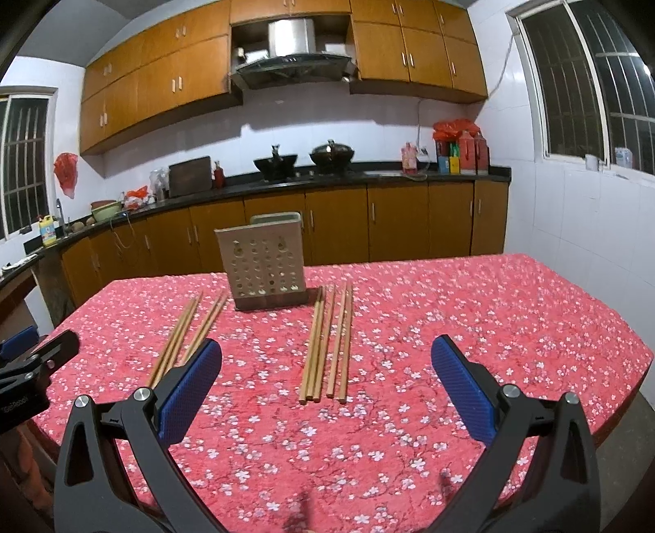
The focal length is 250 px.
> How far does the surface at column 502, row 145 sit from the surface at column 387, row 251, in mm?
roughly 1323 mm
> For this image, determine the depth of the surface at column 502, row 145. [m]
roughly 1.471 m
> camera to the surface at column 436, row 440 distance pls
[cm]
roughly 17.3 cm
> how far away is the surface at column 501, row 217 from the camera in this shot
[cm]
roughly 160.1 cm
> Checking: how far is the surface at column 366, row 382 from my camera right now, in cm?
roughly 25.4 cm
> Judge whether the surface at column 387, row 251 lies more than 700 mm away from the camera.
yes
